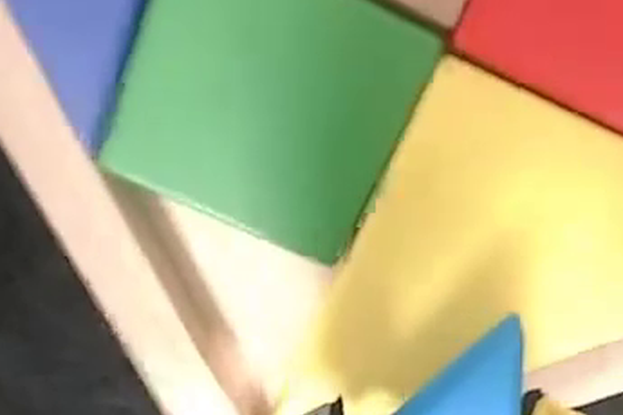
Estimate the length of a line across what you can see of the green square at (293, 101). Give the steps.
Real size: about 3.6 cm
Edges: (140, 33), (392, 145)
Size in pixels = sqrt((392 - 140)^2 + (145 - 33)^2) = 276 px
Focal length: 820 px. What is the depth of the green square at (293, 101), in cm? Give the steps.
Distance from the camera = focal length * real size / size in pixels = 820 * 3.6 / 276 = 10.7 cm
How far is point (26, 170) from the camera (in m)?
0.12
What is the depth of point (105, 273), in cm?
12.5
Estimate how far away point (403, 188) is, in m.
0.12
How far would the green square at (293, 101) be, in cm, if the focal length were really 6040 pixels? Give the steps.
Distance from the camera = focal length * real size / size in pixels = 6040 * 3.6 / 276 = 78.8 cm
